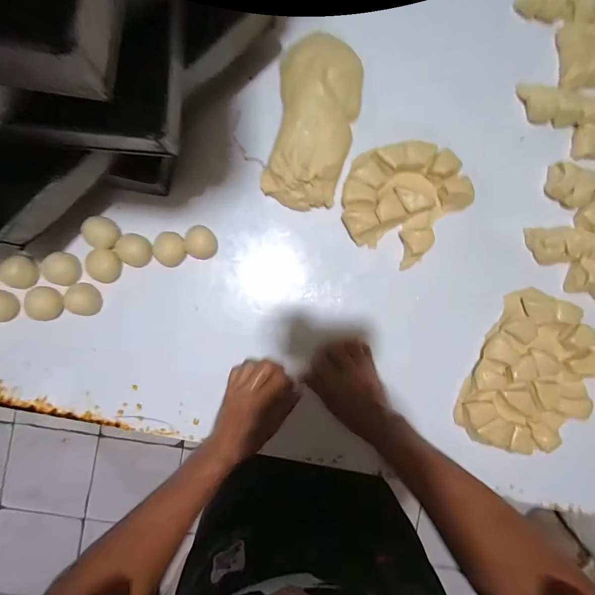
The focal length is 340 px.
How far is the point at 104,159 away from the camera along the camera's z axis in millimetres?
412

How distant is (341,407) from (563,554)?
0.831 ft

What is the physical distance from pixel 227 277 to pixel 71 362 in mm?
253

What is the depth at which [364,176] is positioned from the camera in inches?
19.54

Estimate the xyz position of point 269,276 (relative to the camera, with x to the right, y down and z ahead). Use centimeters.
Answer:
(-4.2, -3.2, 52.1)

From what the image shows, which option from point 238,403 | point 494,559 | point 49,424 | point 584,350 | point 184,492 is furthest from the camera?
point 49,424

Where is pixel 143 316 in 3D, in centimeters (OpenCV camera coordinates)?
(-22.7, 2.9, 50.7)

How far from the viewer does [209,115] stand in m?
0.502

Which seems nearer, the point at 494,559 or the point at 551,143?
the point at 494,559

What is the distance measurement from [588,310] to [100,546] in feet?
2.394

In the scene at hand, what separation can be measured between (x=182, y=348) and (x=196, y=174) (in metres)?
0.259

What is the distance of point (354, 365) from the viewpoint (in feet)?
1.526

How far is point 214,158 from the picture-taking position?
1.672 feet

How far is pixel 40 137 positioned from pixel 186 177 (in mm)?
186

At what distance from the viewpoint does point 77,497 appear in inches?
49.15

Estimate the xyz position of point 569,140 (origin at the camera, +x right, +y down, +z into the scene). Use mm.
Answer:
(416, -239, 527)

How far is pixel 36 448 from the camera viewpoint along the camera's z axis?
1.263 m

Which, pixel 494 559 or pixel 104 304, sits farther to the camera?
pixel 104 304

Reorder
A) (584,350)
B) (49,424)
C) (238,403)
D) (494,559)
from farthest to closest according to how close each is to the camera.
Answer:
(49,424) → (584,350) → (238,403) → (494,559)

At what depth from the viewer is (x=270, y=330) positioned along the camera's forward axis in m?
0.523

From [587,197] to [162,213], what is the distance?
2.107 feet

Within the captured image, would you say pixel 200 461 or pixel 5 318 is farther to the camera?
pixel 5 318

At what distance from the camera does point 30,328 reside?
0.483 metres
